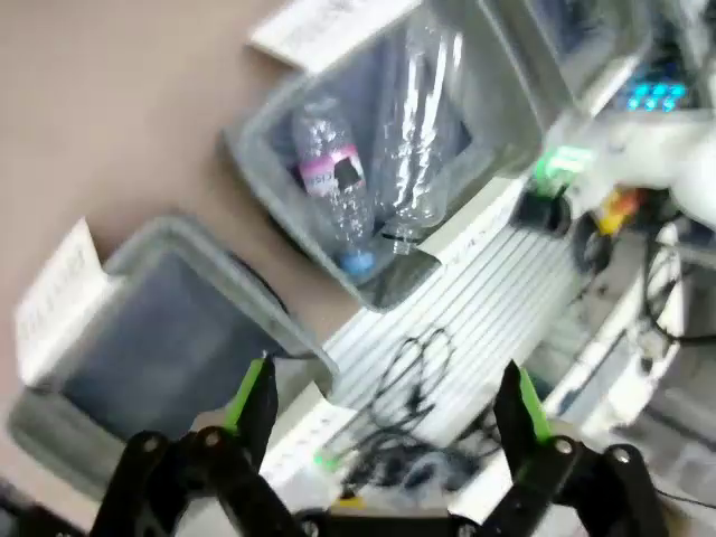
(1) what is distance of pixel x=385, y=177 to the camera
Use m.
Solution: Its depth is about 0.419 meters.
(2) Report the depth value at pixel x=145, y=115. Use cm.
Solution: 32.5 centimeters.
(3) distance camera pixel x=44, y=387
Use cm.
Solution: Around 31.3 centimeters.
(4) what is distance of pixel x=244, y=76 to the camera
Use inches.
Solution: The camera is 14.4 inches from pixel x=244, y=76.
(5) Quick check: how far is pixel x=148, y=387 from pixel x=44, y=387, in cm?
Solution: The distance is about 11.9 centimeters.
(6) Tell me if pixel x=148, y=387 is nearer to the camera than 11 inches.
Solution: No
